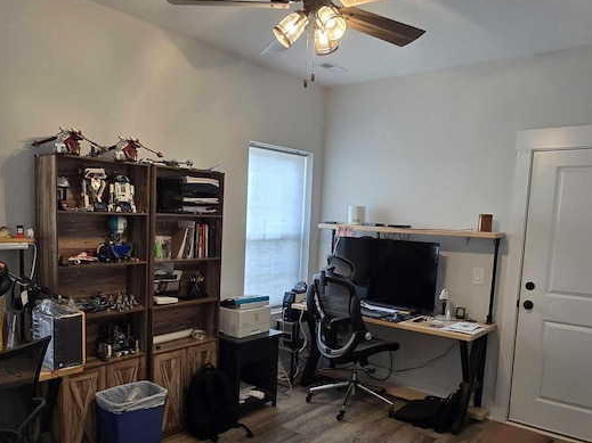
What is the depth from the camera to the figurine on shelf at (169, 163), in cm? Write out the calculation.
Opposite edges: (139, 161), (193, 163)
Actual size across the view ~ 36.0 cm
Apparent size = sqrt((193 - 139)**2 + (163 - 161)**2) = 54 px
Focal length ~ 490 px
Depth = focal length * actual size / apparent size = 490 * 36.0 / 54 = 326.7 cm
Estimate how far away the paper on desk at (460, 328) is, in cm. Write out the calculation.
Opposite edges: (445, 326), (482, 330)
Actual size across the view ~ 27.2 cm
Apparent size = sqrt((482 - 445)**2 + (330 - 326)**2) = 37 px
Depth = focal length * actual size / apparent size = 490 * 27.2 / 37 = 360.2 cm
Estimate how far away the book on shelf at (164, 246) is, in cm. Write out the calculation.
Opposite edges: (163, 235), (163, 260)
Actual size across the view ~ 17.1 cm
Apparent size = 260 - 235 = 25 px
Depth = focal length * actual size / apparent size = 490 * 17.1 / 25 = 335.2 cm
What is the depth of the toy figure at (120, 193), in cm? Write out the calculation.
Opposite edges: (121, 175), (121, 212)
Actual size across the view ~ 22.2 cm
Apparent size = 212 - 175 = 37 px
Depth = focal length * actual size / apparent size = 490 * 22.2 / 37 = 294.0 cm
